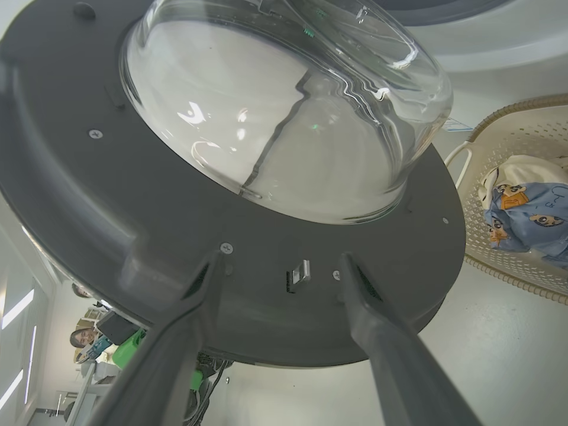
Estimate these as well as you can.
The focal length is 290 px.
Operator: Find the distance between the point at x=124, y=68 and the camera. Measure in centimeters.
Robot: 15.9
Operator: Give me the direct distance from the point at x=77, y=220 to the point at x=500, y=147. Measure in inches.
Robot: 21.9
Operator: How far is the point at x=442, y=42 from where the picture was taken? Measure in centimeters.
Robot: 35.5
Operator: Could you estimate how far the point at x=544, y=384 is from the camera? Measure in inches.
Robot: 15.8
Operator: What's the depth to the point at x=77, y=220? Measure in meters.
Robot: 0.118
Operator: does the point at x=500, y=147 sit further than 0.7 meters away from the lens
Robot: no
